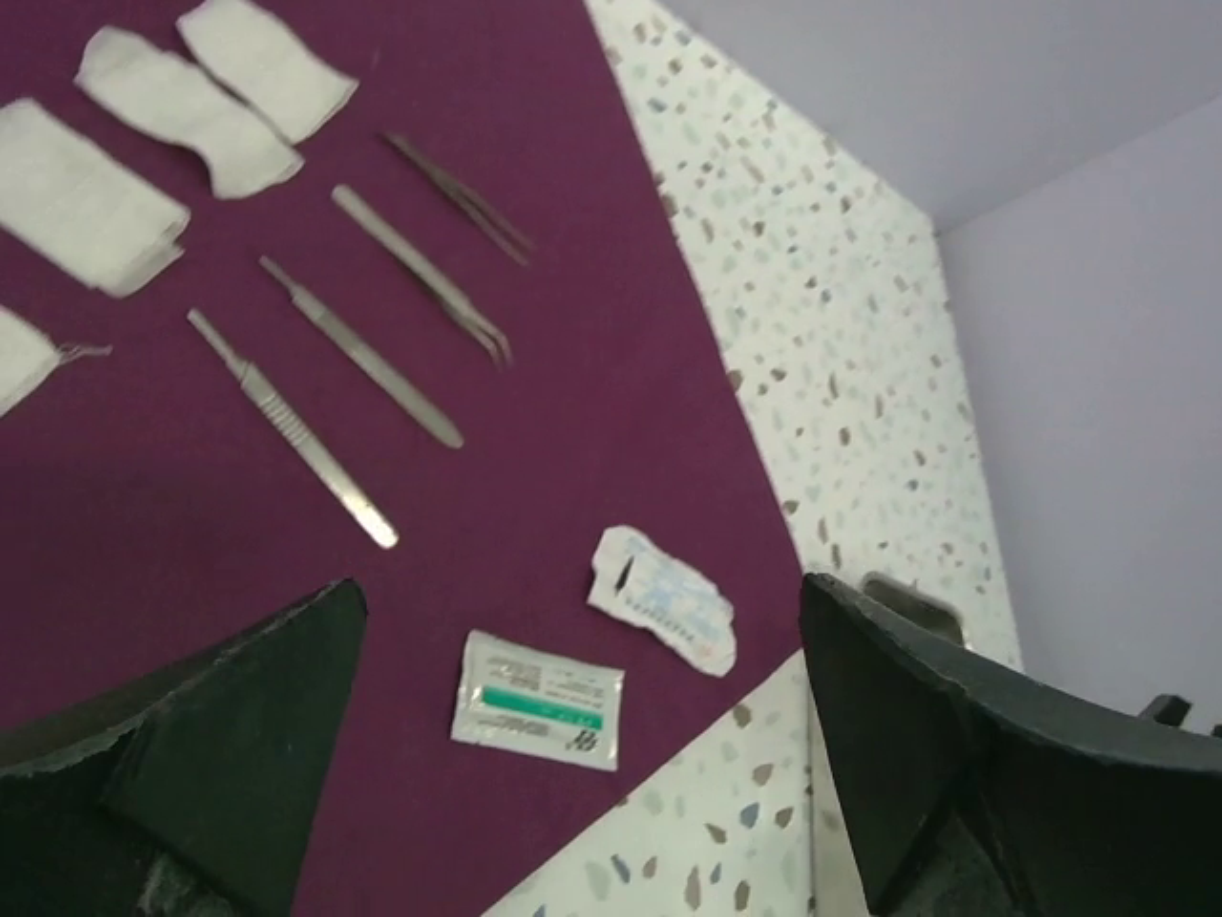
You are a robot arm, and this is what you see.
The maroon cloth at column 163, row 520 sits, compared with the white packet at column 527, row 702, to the left in the photo.
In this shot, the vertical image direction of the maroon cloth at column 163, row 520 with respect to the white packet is up.
